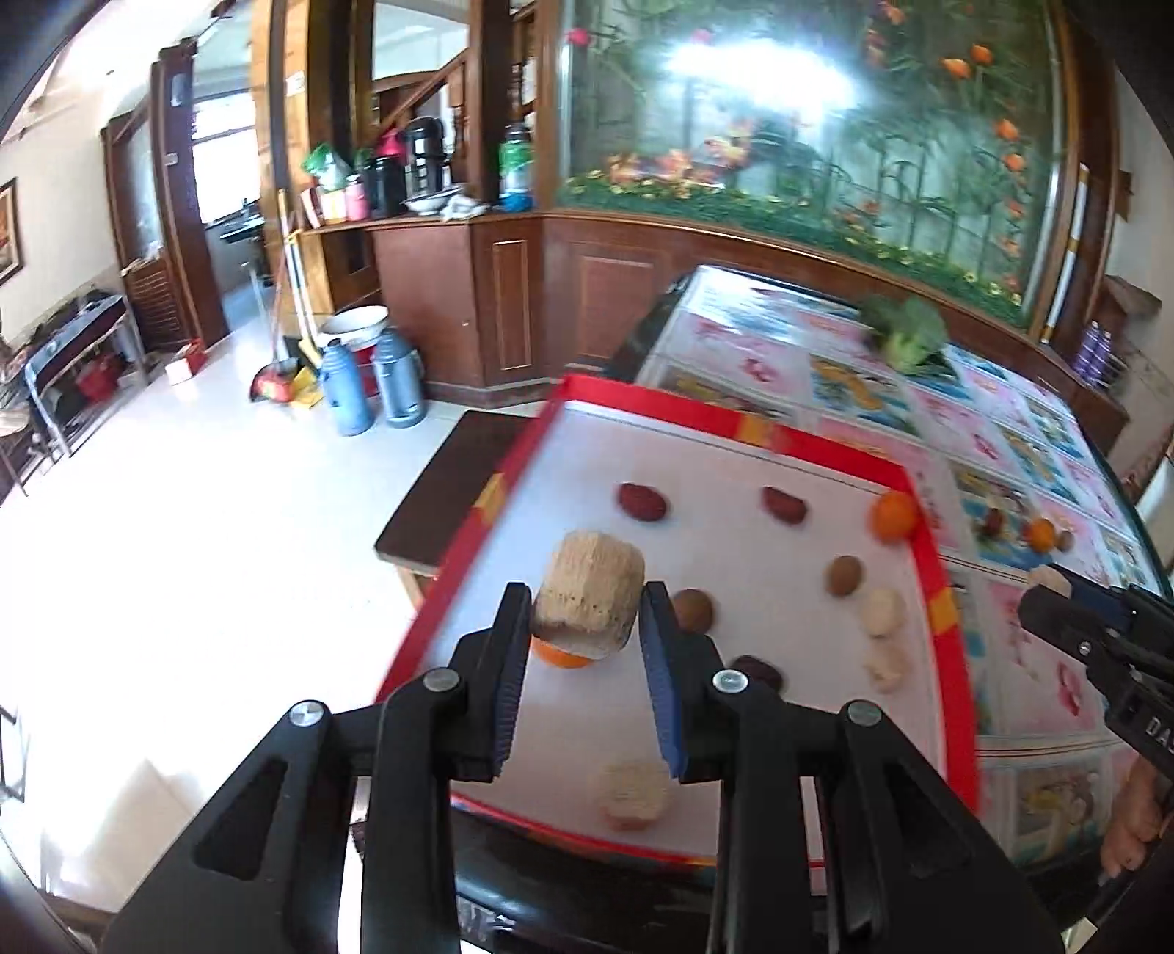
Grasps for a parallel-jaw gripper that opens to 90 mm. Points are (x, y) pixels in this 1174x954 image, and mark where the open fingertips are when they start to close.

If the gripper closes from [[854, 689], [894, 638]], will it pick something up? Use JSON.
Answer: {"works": false, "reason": "blocked"}

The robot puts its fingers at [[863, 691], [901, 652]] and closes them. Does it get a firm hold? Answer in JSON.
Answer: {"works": true}

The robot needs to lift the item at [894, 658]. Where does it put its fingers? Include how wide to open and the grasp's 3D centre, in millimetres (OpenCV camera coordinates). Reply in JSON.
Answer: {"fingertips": [[847, 633], [916, 708]], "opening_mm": 60, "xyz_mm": [155, 96, 179]}

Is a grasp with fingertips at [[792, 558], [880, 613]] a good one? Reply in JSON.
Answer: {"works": false, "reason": "blocked"}

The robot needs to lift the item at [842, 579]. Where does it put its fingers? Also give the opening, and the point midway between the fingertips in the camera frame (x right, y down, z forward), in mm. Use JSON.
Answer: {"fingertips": [[798, 597], [872, 567]], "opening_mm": 64, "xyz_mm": [143, 55, 220]}

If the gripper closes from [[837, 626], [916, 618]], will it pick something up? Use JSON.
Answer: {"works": true}

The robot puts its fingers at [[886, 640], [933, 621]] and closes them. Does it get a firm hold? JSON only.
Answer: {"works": false, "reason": "blocked"}

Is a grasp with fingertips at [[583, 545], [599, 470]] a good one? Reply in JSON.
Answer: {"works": false, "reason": "misses"}

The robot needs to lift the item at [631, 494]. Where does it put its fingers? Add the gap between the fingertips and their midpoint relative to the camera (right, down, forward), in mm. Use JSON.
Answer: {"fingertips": [[635, 552], [638, 476]], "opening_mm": 59, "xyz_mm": [31, 15, 251]}

